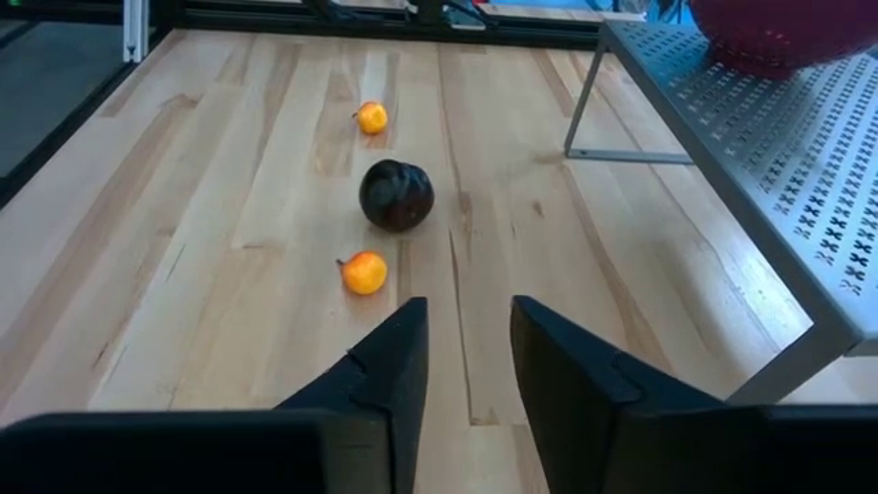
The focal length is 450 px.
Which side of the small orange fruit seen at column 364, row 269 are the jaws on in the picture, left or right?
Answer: right
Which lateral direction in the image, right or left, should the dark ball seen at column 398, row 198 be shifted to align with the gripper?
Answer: right
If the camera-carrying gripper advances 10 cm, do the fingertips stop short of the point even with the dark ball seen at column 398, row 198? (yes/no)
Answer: yes
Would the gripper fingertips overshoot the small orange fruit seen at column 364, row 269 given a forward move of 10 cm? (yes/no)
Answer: no
